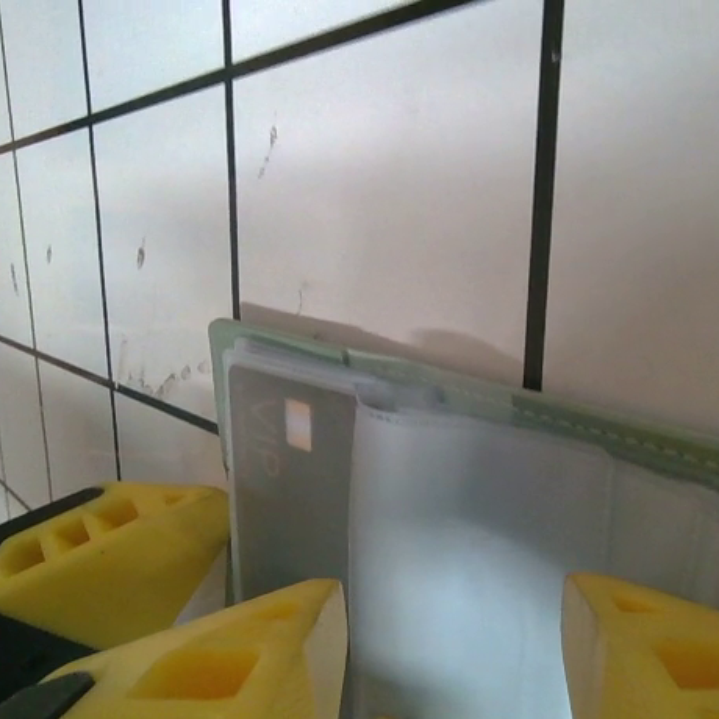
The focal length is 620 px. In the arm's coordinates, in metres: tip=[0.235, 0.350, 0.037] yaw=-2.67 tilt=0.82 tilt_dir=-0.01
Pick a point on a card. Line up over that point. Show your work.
Card: at (275, 469)
Going straight down, the gripper lands at: (523, 572)
Offset right in the image ≈ -0.069 m
Offset up in the image ≈ 0.008 m
Image right, in the arm's axes = (cos(yaw), sin(yaw)) = (cos(-2.67), sin(-2.67)) = (-0.891, -0.454)
Image up, in the arm's axes = (-sin(yaw), cos(yaw)) = (0.454, -0.891)
Move = offset right * image right + offset up * image up = -0.069 * (-0.891, -0.454) + 0.008 * (0.454, -0.891) = (0.065, 0.024) m
Goal = tip + move = (0.235, 0.350) + (0.065, 0.024) = (0.300, 0.374) m
Length of the move = sqrt(0.065^2 + 0.024^2) = 0.069 m
Already lined up (within 0.02 m)? 0.069 >= 0.02, so no
